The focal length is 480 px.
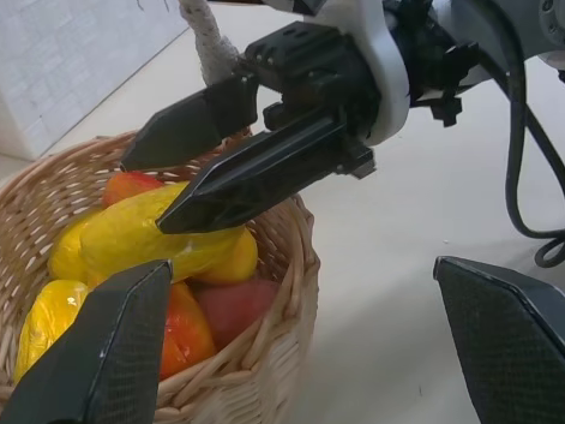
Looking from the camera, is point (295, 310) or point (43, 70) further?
point (43, 70)

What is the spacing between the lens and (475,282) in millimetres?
87

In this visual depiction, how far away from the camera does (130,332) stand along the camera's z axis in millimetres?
72

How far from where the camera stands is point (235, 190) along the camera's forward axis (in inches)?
6.41

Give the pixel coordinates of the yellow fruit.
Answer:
[162, 238]

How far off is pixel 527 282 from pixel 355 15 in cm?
12.3

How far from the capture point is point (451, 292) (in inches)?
3.86

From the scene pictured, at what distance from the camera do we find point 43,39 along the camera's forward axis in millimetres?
428

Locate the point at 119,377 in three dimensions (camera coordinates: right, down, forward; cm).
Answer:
(-2.3, 2.4, 6.5)

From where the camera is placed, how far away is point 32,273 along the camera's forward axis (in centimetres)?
28.4

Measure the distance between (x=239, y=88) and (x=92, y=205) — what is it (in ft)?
0.50

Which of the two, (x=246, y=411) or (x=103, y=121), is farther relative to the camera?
(x=103, y=121)

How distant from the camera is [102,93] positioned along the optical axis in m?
0.52

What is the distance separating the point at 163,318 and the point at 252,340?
0.10 meters

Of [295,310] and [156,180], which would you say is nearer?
[295,310]

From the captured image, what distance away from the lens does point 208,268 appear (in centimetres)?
23.0

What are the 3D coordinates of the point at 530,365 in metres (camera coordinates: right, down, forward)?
(0.036, 0.023, 0.070)

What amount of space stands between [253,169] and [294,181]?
0.02m
